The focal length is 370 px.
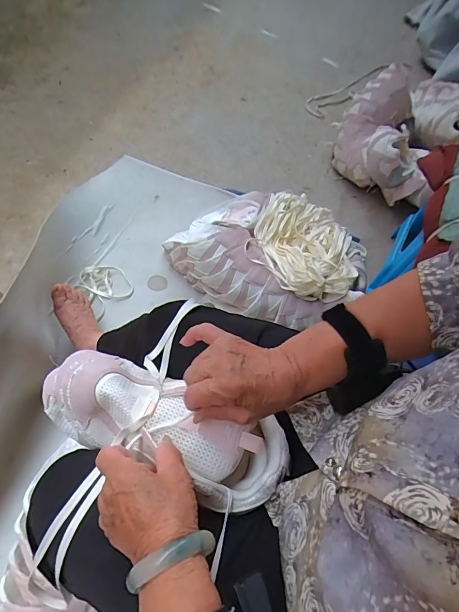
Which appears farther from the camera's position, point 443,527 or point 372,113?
point 372,113

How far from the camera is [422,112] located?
123.1 cm

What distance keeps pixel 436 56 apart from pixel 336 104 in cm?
80.4

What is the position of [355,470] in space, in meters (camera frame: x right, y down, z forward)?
(0.081, 0.106, 0.238)

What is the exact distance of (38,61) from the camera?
1433 millimetres

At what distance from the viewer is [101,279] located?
3.023ft

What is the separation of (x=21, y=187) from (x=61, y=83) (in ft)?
1.89

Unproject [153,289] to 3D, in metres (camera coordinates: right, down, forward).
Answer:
(-0.192, -0.041, 0.931)

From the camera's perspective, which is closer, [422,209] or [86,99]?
[422,209]

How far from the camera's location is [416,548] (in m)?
0.19

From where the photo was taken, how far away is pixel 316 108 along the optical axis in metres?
1.41

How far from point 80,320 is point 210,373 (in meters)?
0.53

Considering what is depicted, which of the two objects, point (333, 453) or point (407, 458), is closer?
point (407, 458)

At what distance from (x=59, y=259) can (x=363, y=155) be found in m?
0.86

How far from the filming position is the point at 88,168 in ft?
3.78

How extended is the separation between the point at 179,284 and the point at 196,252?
0.13 metres

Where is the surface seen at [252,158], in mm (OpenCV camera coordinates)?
(74, -487, 1223)

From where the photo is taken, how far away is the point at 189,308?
0.48 meters

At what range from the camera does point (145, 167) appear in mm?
1156

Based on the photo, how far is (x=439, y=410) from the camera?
0.24 metres

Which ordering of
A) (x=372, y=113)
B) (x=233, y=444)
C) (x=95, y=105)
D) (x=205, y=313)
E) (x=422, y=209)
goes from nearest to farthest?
(x=233, y=444), (x=205, y=313), (x=422, y=209), (x=372, y=113), (x=95, y=105)

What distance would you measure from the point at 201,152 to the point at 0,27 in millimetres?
1128

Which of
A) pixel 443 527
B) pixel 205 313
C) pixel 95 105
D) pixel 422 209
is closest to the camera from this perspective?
pixel 443 527
